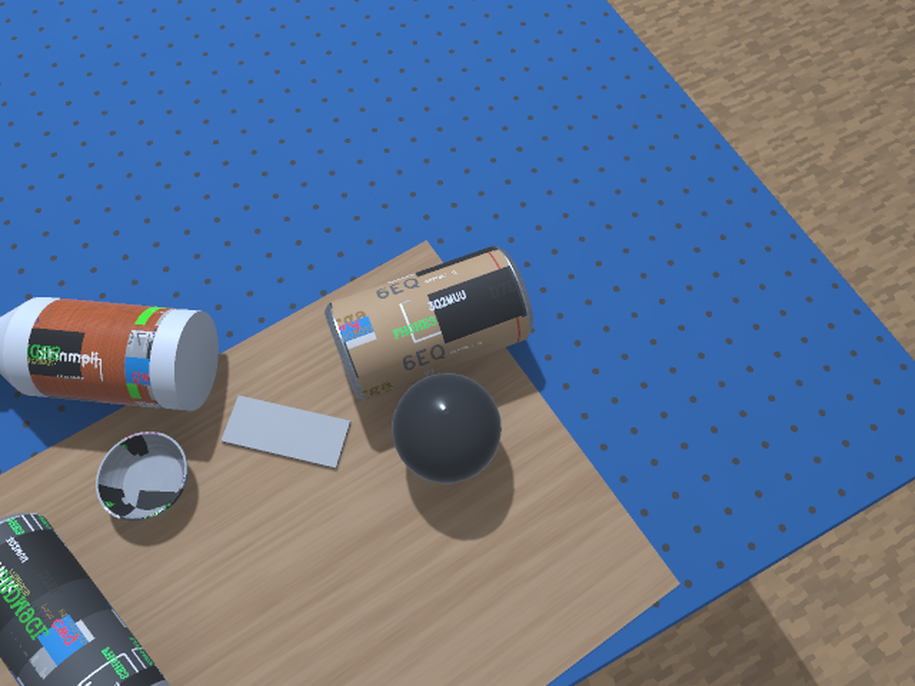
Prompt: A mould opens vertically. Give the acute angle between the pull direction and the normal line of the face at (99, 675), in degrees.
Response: 28°

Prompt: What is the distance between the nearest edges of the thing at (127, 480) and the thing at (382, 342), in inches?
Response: 4.4 inches

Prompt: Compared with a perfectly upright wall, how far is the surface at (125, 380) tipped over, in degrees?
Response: 40°

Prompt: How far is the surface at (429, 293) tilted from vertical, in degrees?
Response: 85°

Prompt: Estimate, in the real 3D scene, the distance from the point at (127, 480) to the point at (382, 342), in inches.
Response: 7.5 inches

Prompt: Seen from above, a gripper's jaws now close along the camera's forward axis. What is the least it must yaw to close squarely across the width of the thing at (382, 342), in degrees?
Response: 22°

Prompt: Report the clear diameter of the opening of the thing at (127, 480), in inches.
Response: 2.1 inches

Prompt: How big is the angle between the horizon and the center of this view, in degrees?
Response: 67°

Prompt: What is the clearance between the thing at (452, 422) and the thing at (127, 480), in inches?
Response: 5.1 inches

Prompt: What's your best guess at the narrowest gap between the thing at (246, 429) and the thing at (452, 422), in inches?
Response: 1.5 inches

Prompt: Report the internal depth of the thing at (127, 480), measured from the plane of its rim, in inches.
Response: 0.6 inches

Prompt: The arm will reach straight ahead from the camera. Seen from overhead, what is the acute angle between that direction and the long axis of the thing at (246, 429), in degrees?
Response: 77°

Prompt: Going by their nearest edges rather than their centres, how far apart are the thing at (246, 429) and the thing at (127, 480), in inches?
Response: 0.9 inches

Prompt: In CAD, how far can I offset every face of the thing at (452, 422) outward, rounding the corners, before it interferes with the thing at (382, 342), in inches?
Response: 0.2 inches

